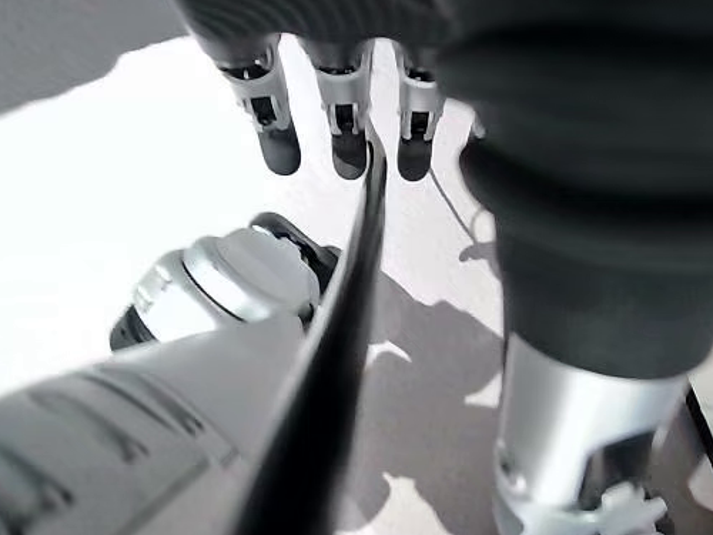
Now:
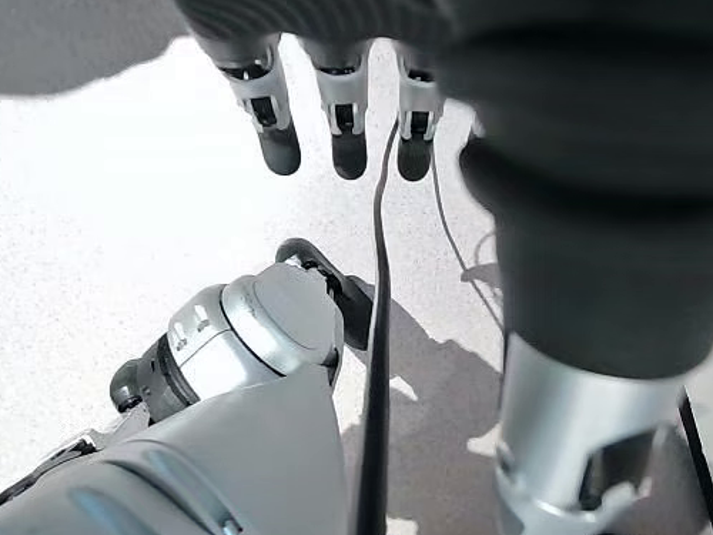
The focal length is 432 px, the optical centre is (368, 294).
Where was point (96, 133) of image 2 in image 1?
[53, 120]
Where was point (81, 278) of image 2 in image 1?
[57, 271]
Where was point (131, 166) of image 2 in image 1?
[94, 150]
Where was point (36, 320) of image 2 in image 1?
[17, 317]
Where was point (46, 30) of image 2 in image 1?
out of view
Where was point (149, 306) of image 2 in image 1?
[129, 292]
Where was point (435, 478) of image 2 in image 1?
[434, 436]
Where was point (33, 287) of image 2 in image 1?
[9, 284]
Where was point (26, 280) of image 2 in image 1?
[1, 277]
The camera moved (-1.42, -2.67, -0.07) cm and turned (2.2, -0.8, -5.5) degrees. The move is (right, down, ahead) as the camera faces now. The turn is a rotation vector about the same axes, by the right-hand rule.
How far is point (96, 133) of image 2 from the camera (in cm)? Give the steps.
Match in image 1: (53, 120)
Lens distortion: too large to triangulate
Depth by eye ≈ 57.2 cm
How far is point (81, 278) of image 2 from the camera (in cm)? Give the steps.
Match in image 1: (57, 271)
Lens distortion: too large to triangulate
Depth by eye ≈ 59.1 cm
